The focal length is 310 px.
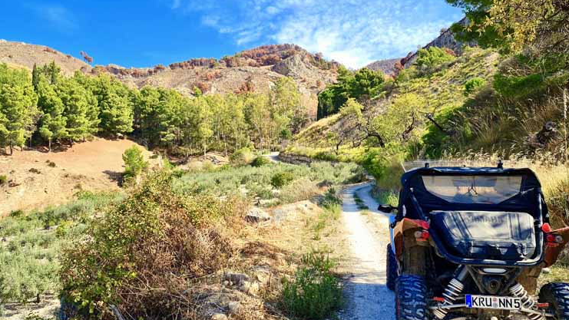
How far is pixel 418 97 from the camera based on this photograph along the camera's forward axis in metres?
44.9

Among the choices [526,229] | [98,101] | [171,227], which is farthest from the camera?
[98,101]

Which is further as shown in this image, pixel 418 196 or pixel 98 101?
pixel 98 101

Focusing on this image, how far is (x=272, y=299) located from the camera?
14.2 ft

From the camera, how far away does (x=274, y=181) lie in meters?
21.8

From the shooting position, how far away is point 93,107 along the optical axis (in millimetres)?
52000

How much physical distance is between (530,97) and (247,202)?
1086 centimetres

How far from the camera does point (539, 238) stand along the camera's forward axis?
2686 mm

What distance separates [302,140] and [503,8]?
59.0m

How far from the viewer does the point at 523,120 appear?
9.98 meters

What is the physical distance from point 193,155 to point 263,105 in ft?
69.3

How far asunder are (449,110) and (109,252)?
17655 millimetres

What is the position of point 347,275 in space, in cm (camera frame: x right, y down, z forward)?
(119, 219, 591)

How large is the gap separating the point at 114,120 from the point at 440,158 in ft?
185

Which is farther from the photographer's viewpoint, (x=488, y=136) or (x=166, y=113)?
(x=166, y=113)

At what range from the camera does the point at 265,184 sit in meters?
23.5

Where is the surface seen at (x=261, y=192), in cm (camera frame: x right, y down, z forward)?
(-134, 192, 1799)

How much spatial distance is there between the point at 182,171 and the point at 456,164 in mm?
45052

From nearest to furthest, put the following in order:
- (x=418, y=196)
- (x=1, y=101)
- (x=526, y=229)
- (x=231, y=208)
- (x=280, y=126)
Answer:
(x=526, y=229), (x=418, y=196), (x=231, y=208), (x=1, y=101), (x=280, y=126)

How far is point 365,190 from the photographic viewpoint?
20093mm

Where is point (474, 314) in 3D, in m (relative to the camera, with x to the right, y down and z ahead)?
(1.60, 1.30, 2.64)

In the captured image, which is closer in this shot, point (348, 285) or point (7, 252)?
point (348, 285)

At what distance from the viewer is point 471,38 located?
42.0ft
